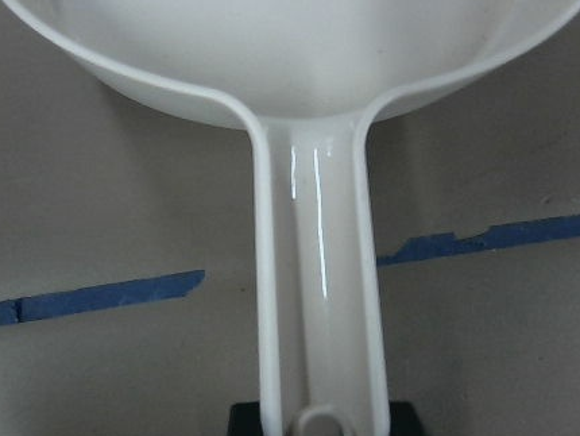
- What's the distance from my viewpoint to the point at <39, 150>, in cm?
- I'd estimate 26.5 centimetres.
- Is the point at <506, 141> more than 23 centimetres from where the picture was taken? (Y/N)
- Y
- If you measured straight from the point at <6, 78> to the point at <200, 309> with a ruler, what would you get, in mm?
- I get 130 millimetres.
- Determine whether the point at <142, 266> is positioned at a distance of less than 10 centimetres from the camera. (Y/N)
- N
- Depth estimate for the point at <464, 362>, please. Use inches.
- Maybe 10.8 inches.
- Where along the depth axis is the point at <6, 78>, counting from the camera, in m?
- 0.266 metres or so.
